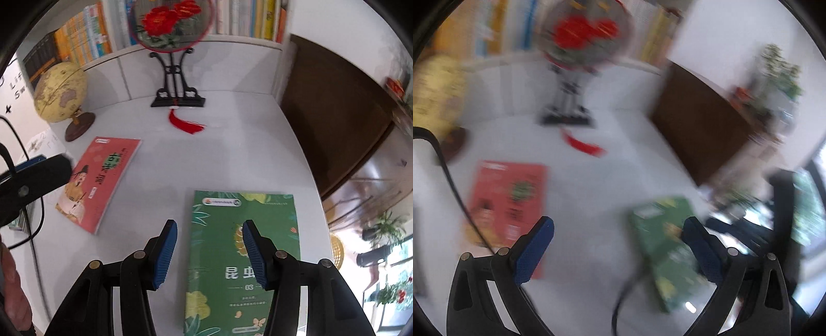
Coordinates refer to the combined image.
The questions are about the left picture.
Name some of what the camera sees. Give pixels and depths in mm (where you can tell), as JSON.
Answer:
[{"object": "red book", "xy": [103, 178], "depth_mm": 282}, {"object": "white table", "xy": [180, 160], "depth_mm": 304}, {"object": "green book", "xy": [219, 245], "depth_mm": 206}, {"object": "globe", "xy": [60, 92]}, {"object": "red tassel", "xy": [186, 124], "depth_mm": 356}, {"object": "black stand", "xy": [176, 85], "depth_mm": 356}]

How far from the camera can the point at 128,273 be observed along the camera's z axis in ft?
0.204

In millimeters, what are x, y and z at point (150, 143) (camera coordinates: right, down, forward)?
(-129, -86, 330)

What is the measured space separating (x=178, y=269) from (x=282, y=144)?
0.326 m

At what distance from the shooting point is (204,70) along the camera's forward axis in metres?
0.385

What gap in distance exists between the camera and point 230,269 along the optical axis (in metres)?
0.190

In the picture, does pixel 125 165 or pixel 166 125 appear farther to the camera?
pixel 166 125

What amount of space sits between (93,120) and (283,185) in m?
0.581

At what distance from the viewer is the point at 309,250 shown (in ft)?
0.690

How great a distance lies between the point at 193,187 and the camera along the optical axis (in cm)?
27.4

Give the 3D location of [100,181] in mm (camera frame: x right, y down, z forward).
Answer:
(-225, -2, 278)

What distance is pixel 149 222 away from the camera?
242 millimetres

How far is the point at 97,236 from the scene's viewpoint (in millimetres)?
224

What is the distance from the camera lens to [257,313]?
0.155 metres

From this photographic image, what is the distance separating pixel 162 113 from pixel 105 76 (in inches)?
10.51

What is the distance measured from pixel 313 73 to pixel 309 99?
0.073 meters

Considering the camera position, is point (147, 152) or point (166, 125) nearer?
point (147, 152)

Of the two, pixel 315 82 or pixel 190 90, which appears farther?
pixel 190 90
